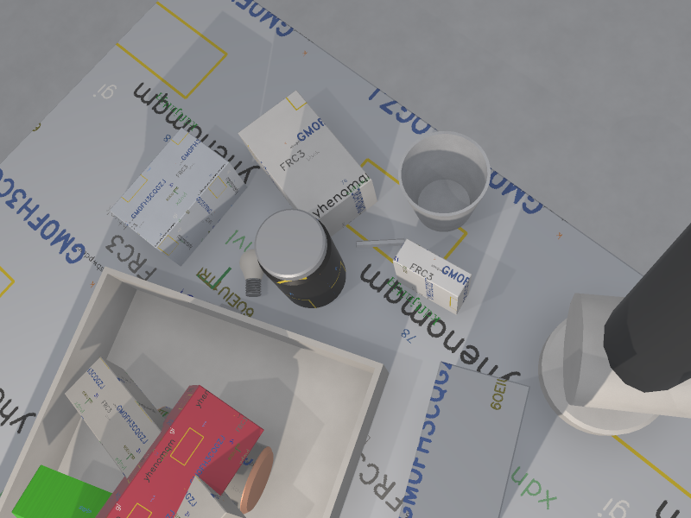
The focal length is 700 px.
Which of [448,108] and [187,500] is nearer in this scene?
[187,500]

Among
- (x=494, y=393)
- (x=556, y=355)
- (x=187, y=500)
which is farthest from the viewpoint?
(x=556, y=355)

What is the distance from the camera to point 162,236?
0.717 m

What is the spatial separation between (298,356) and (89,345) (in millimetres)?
214

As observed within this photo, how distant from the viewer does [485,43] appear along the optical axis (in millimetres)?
1531

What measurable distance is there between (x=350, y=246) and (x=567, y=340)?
259 mm

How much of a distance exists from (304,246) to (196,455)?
0.202 meters

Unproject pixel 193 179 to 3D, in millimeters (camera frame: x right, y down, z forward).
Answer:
(-158, -83, 730)

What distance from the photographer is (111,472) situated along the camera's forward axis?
0.730m

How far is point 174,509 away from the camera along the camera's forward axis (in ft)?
1.896

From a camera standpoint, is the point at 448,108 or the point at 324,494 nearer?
the point at 324,494

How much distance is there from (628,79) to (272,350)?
1089 mm

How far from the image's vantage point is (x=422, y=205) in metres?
0.762

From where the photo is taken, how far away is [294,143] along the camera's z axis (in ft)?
2.406

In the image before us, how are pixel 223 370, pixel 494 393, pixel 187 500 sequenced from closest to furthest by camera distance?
pixel 494 393, pixel 187 500, pixel 223 370

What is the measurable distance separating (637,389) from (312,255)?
0.944 ft

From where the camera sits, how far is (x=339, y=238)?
76.9cm

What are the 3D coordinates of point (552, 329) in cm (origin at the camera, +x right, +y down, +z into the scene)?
(20.9, 7.1, 71.3)

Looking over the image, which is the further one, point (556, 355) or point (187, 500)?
point (556, 355)

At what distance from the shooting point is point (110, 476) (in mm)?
729

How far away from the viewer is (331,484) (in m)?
0.698

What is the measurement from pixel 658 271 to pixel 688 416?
0.205m

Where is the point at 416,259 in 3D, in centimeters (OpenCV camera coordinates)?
(6.7, 0.0, 66.3)
